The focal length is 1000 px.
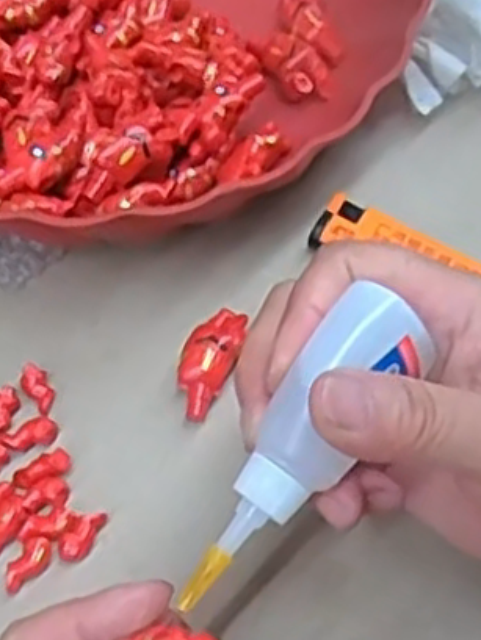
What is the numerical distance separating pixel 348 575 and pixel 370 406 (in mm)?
92

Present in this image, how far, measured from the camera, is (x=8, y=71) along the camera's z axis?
0.371 meters

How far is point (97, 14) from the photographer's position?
1.293ft

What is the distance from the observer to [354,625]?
0.301 metres

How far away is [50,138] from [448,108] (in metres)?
0.160

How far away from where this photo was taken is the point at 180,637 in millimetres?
246

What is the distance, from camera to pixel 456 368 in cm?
25.6

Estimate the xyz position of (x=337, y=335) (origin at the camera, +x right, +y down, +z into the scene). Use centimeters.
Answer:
(2.4, 0.4, 24.6)

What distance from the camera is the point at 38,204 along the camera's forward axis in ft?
1.093

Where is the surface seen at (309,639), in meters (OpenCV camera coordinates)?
(0.021, 0.096, 0.299)

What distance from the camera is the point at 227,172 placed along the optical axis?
1.190 ft

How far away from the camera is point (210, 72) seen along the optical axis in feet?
1.212

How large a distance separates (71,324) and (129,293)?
23mm

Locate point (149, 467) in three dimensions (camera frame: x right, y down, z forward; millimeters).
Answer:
(-30, 49, 327)

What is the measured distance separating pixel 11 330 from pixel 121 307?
1.54 inches

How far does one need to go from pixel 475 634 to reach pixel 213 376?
11.4cm

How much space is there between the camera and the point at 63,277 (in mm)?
362
